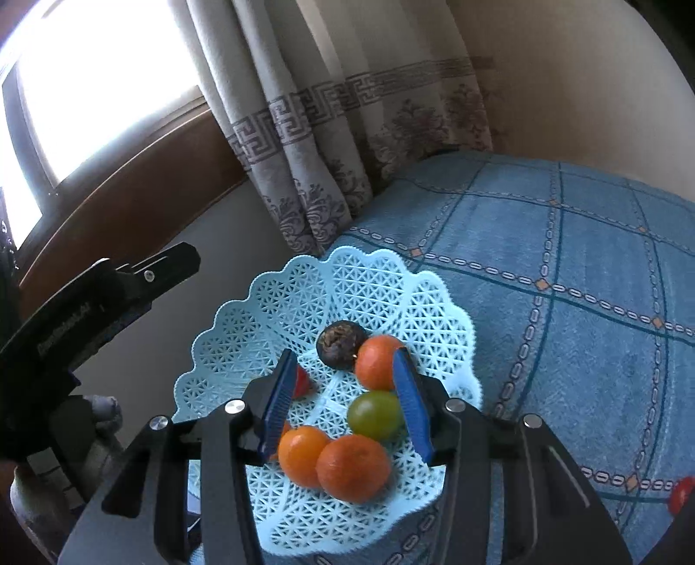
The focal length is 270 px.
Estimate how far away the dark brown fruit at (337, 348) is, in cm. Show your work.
Physical size ≈ 3.7 cm
Edge pixels: (329, 366), (350, 321)
Size in pixels = √((350 - 329)² + (366 - 321)²) = 50 px
Depth = focal length · physical size / size in pixels = 270 · 3.7 / 50 = 20.0 cm
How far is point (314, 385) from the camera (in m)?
0.199
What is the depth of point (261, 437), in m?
0.061
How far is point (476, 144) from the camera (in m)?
0.569
